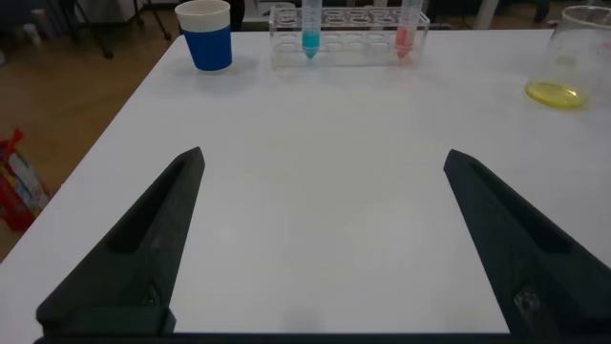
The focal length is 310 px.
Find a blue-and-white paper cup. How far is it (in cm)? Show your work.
Location: (215, 43)
Edge pixels: (185, 36), (230, 34)
Size in the image = sqrt((230 - 185)**2 + (36 - 34)**2) = 45 px
True size ~ 6.4 cm
Distance = focal length * true size / size in the image = 310 * 6.4 / 45 = 44.1 cm
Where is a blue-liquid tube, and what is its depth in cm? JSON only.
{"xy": [310, 13], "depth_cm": 44.4}
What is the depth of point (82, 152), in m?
1.458
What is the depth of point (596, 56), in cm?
35.3
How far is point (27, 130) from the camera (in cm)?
159.2
